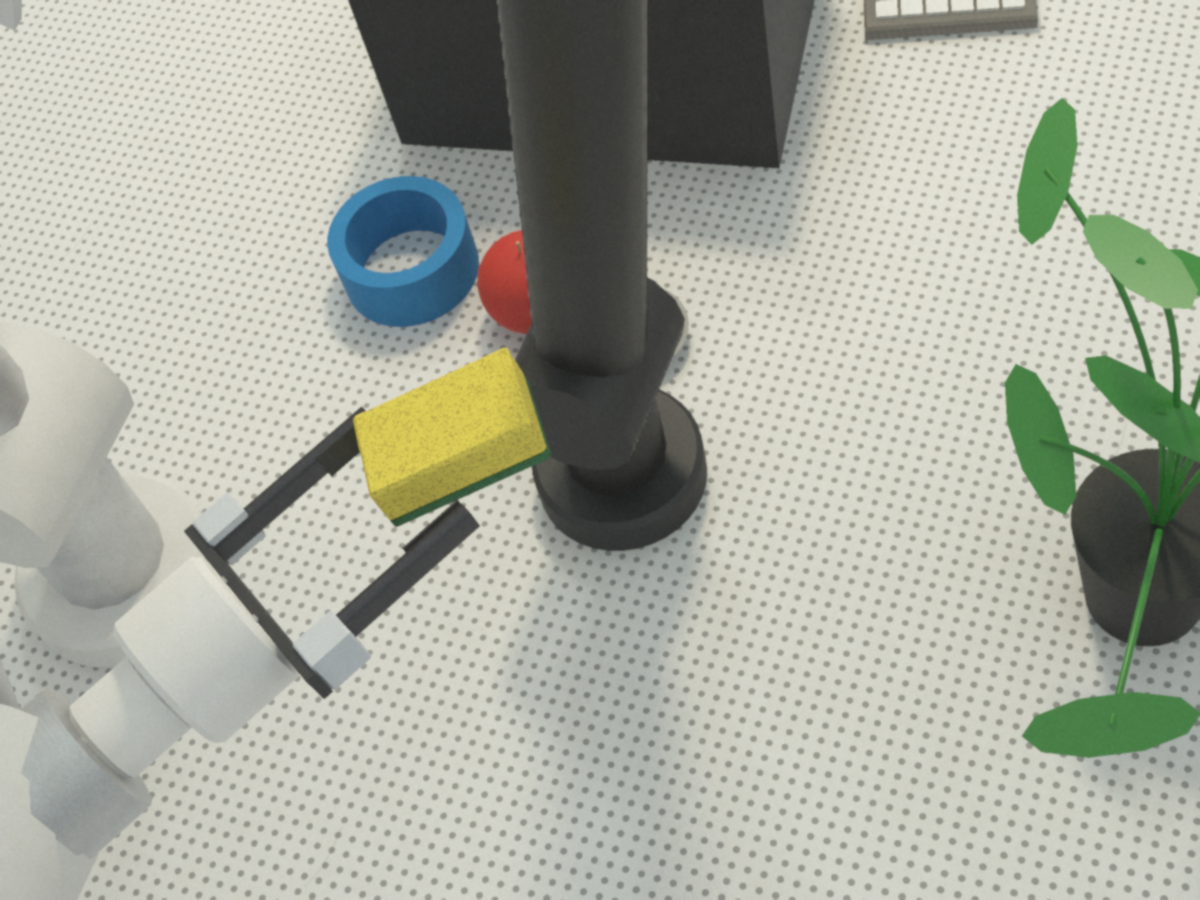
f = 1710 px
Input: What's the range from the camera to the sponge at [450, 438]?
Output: 33.5 in.
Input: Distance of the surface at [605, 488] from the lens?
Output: 43.2 in.
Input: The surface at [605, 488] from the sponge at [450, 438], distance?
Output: 10.2 in.
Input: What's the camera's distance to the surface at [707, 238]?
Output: 49.1 in.
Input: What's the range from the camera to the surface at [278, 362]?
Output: 49.2 in.
